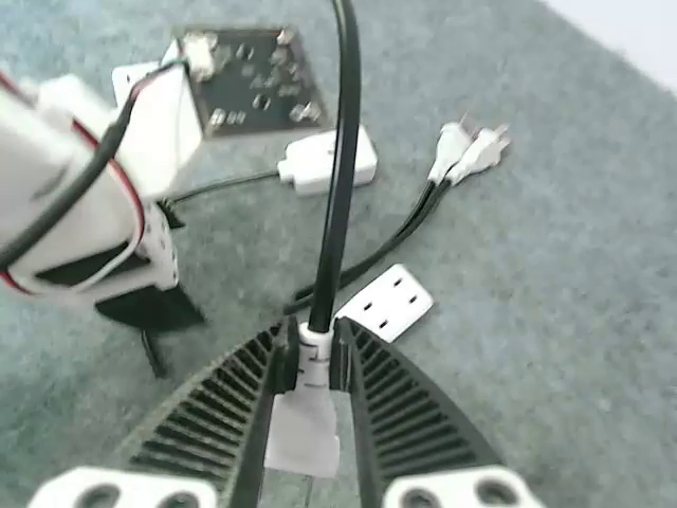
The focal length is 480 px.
The range from the camera to the outlet socket block at [386, 302] is 26.0 centimeters.
The range from the camera to point [468, 365] is 25.7 centimeters.
The range from the camera to the loose two-prong plugs at [471, 148] is 30.7 centimeters.
The range from the camera to point [439, 460] is 8.2 centimeters.
The range from the camera to point [167, 386] is 23.9 centimeters.
